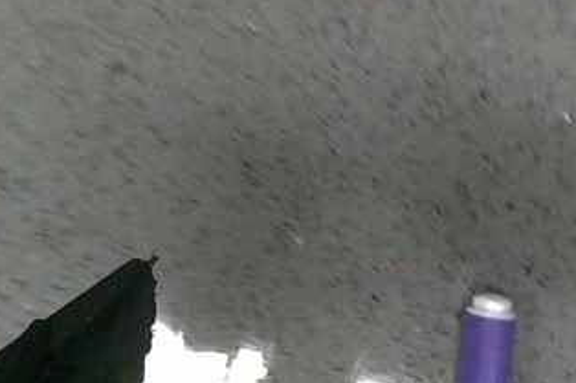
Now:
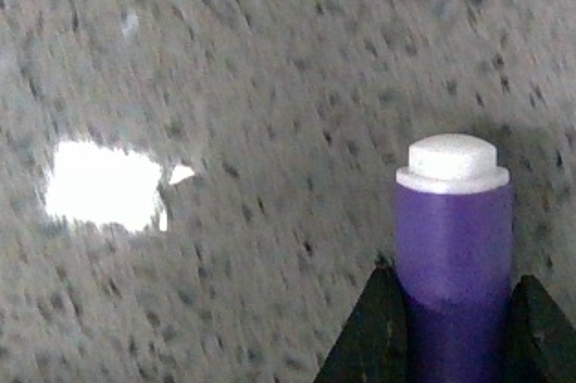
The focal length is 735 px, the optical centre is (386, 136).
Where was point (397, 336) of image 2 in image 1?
on the gripper
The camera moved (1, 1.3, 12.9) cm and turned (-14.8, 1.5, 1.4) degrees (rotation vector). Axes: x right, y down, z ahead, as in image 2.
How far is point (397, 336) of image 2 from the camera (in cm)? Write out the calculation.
In image 1: it moves with the camera, so can't triangulate
Depth by eye: about 8.5 cm
